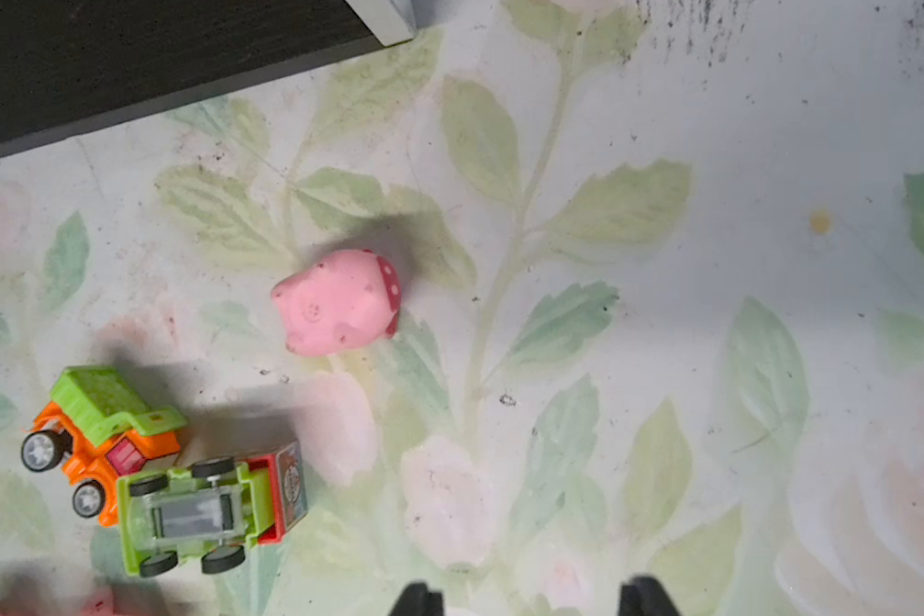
Prompt: Putting the toy truck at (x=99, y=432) into the spot the pig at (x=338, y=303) currently occupies means moving it which way in the image, left or right?
Response: Right

Prompt: Which of the pig or the toy truck would a right-to-left scan of the image pass over first?
Response: The pig

